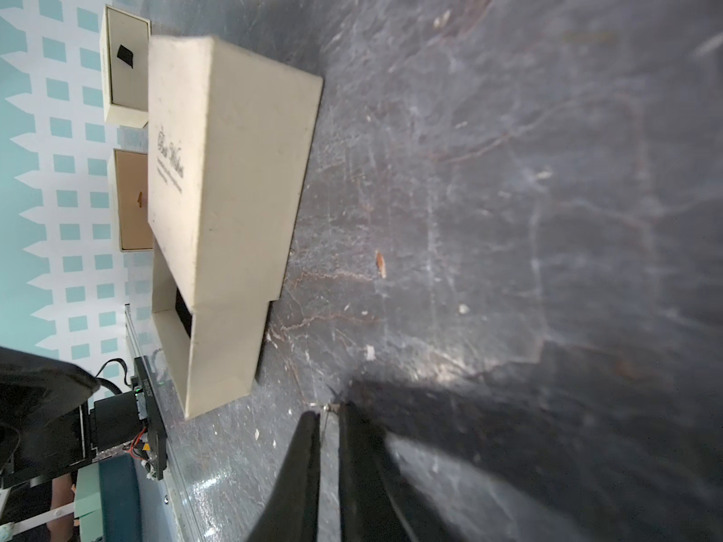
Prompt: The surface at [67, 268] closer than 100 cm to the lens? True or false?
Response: true

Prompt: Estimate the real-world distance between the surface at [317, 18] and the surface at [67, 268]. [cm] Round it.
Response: 72 cm

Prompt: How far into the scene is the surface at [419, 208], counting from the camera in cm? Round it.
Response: 7 cm

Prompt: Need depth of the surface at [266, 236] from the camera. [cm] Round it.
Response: 11 cm

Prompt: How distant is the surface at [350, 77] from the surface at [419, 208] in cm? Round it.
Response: 4 cm

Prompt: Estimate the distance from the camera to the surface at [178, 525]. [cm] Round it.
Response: 32 cm

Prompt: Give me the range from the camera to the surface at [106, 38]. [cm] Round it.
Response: 24 cm

